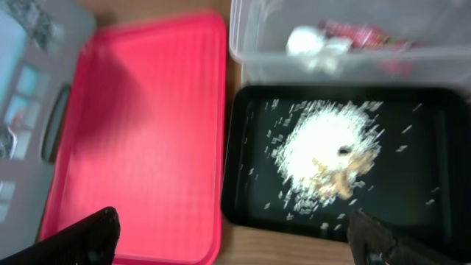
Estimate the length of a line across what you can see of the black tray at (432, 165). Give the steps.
Physical span ≈ 18.9 cm
Edges: (344, 240), (361, 87)
Span in the image = √((361 - 344)² + (240 - 87)²) = 154 px
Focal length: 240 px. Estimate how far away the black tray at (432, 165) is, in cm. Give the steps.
Depth = focal length × physical span / span in the image = 240 × 18.9 / 154 = 29.5 cm
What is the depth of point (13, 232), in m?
0.366
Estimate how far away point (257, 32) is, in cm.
37.8
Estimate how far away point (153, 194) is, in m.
0.361
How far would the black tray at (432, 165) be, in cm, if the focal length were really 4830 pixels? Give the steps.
Depth = focal length × physical span / span in the image = 4830 × 18.9 / 154 = 592.8 cm
